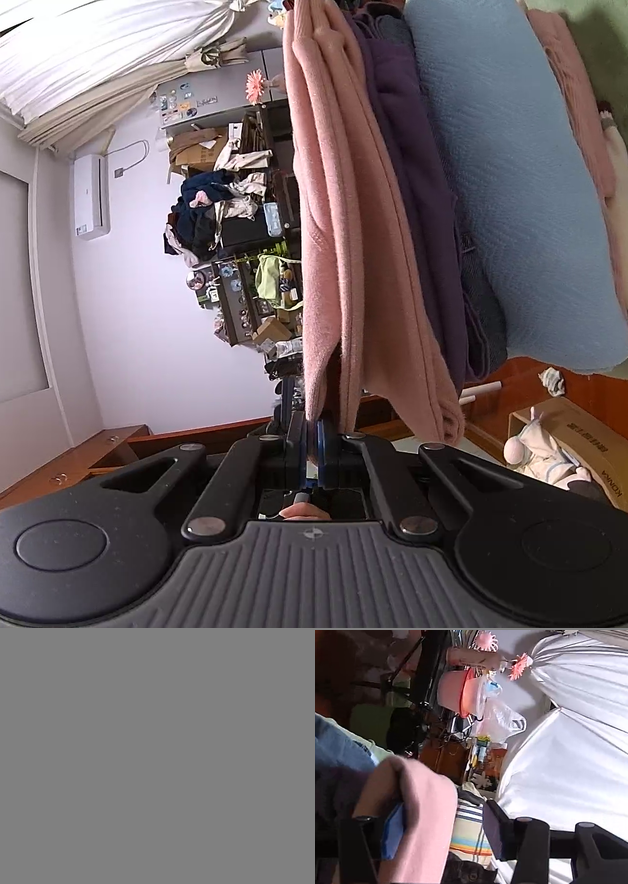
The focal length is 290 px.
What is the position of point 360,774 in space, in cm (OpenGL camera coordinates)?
(-7.7, -1.3, -18.8)

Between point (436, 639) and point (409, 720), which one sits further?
point (409, 720)

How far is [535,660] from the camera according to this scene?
7.506 ft

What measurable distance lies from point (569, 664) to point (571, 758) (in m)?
0.793

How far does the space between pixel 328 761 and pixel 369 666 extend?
122.0 centimetres

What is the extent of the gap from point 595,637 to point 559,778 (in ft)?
4.299

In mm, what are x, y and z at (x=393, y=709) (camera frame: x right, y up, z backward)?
(-344, 207, -1217)

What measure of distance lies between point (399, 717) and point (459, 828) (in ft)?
2.350

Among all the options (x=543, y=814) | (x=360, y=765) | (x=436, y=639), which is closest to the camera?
(x=360, y=765)

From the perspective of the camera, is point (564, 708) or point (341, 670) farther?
point (564, 708)

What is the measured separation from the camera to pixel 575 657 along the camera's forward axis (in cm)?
224.1

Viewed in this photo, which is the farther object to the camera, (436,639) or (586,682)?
(586,682)

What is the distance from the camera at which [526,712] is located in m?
2.361

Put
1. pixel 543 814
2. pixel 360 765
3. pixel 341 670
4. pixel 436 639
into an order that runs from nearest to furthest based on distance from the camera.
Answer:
1. pixel 360 765
2. pixel 436 639
3. pixel 341 670
4. pixel 543 814

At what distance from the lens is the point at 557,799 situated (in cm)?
207.2

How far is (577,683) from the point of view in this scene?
87.35 inches

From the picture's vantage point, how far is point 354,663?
114.6cm

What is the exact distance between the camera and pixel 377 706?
1.222m

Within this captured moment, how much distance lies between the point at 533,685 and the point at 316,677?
1833 mm

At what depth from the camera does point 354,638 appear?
1099 millimetres

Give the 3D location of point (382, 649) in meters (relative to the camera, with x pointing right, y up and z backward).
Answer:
(-0.452, 0.549, -1.346)

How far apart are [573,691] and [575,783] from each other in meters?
0.744

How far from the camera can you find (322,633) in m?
0.898
